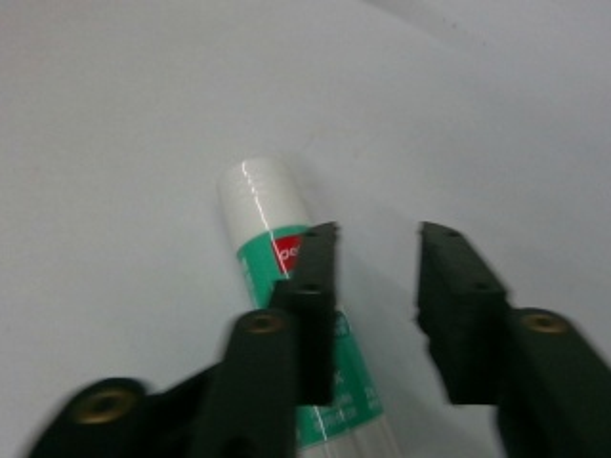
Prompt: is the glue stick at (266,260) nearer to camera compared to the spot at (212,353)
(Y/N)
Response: Y.

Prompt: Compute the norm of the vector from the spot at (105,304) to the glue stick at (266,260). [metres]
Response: Approx. 0.075 m.

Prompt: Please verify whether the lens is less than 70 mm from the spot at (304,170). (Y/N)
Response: N.

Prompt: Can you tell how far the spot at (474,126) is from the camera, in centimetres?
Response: Approx. 15.3 cm.

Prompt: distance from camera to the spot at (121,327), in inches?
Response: Approx. 5.7 in.

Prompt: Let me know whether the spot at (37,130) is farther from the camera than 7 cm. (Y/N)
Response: Y.

